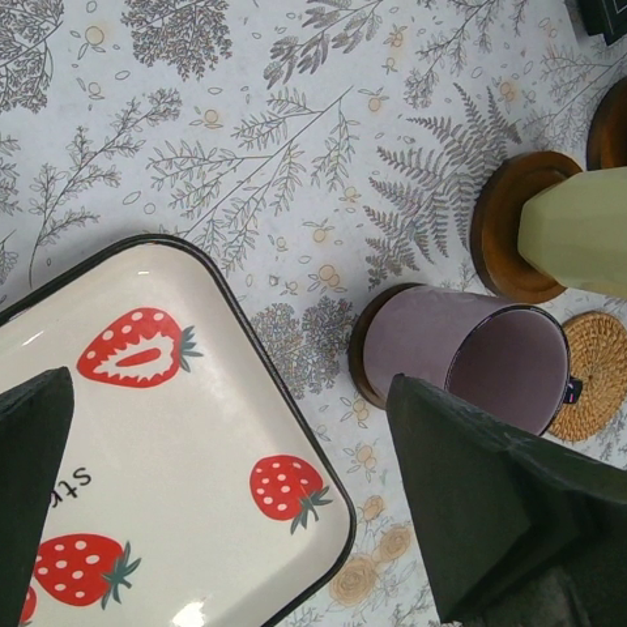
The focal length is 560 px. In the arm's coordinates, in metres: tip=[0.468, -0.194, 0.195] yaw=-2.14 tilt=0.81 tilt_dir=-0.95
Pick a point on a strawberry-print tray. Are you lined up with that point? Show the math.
Strawberry-print tray: pixel (205, 444)
Where the gripper would land, going straight down: (121, 313)
Gap right in the image ≈ 0.050 m
Gap up in the image ≈ -0.083 m
Image right, in the arm's axes = (cos(yaw), sin(yaw)) = (cos(-2.14), sin(-2.14)) = (-0.539, -0.842)
Image up, in the arm's axes = (-sin(yaw), cos(yaw)) = (0.842, -0.539)
Move = gap right * image right + gap up * image up = 0.050 * (-0.539, -0.842) + (-0.083) * (0.842, -0.539) = (-0.097, 0.003) m
Target = tip + move = (0.468, -0.194) + (-0.097, 0.003) = (0.371, -0.191) m
Length of the move = sqrt((-0.097)^2 + 0.003^2) = 0.097 m
Lined up (within 0.02 m)? 0.097 >= 0.02, so no
